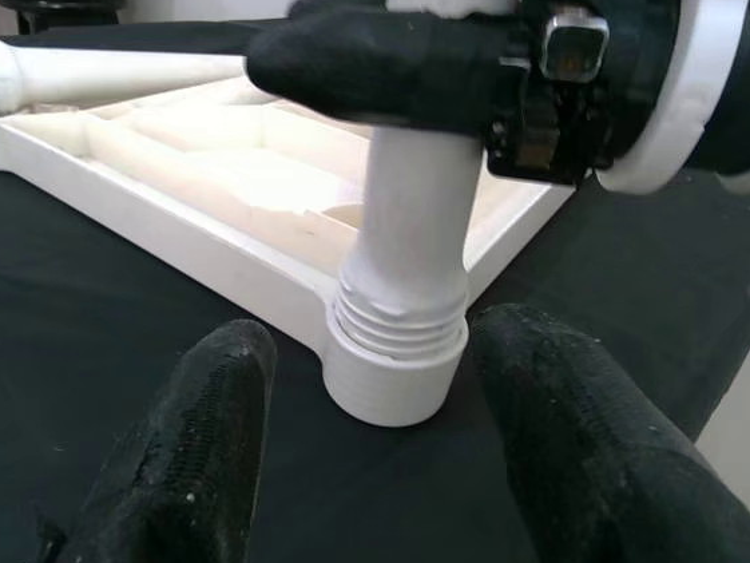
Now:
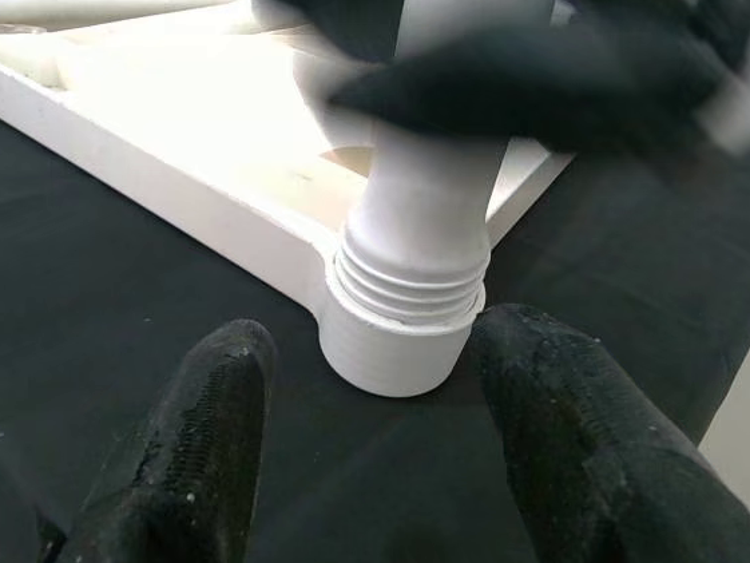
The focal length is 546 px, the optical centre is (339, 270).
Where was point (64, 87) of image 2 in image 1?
[94, 157]
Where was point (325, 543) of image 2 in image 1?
[330, 557]
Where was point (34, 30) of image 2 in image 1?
[69, 108]
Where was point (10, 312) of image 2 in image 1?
[48, 358]
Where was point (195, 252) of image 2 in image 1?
[212, 300]
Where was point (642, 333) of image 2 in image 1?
[626, 365]
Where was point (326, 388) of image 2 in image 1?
[331, 420]
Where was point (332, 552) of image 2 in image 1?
out of view
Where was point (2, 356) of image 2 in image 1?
[42, 397]
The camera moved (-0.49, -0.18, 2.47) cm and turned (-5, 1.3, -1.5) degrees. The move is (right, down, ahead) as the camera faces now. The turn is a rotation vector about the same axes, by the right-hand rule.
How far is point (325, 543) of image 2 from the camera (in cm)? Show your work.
Same point in image 1: (330, 557)
Lens distortion: small
Without the rotation = (330, 557) rotated by (5, -1.3, 1.5) degrees = (312, 498)
Shift in y = 498 − 543 = -45 px
Pixels from centre = 498 − 270 = 228 px
Depth = (focal length × move down − pixels from centre × move ahead) / shift = (546 × (-0.18) − 228 × 2.47) / (-45) = (-98.28 − 563.16) / (-45) = -661.44 / (-45) = 14.7 cm
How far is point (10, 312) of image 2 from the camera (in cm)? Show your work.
Same point in image 1: (48, 358)
Lens distortion: small
Without the rotation = (48, 358) rotated by (5, -1.3, 1.5) degrees = (33, 303)
Shift in x = 33 − 10 = 23 px
Pixels from centre = 33 − 339 = -306 px
Depth = (focal length × move right − pixels from centre × move ahead) / shift = (546 × (-0.49) − (-306) × 2.47) / 23 = (-267.54 − (-755.82)) / 23 = 488.28 / 23 = 21.2 cm
